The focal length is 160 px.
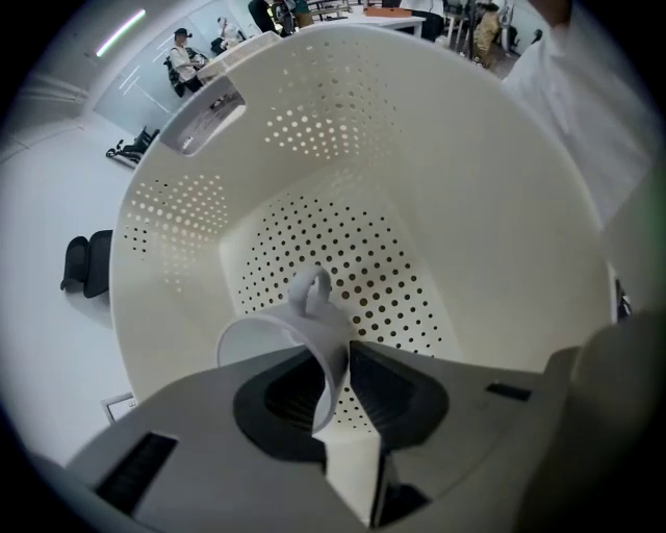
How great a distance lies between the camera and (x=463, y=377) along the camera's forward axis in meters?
0.050

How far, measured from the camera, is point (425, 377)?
5.6 centimetres

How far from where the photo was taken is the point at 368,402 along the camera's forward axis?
0.076 meters

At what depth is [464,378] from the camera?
0.050m

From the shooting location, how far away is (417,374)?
58mm

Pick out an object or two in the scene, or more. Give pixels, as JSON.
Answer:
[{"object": "white cup", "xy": [297, 328]}]

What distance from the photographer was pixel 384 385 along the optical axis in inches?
2.61
